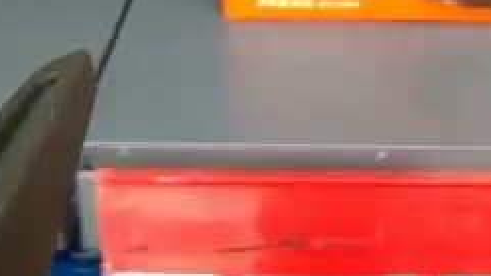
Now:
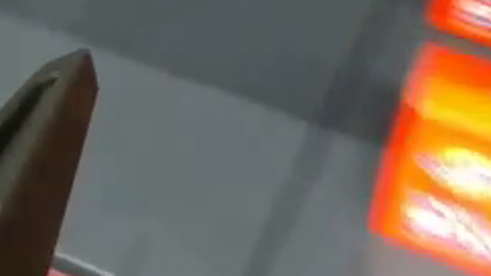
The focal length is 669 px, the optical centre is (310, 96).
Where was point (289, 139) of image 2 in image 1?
out of view
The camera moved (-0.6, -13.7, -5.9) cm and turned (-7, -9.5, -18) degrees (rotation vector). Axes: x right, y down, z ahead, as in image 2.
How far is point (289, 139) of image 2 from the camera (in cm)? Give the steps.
In image 1: out of view, so can't triangulate
Estimated depth ≈ 36.7 cm
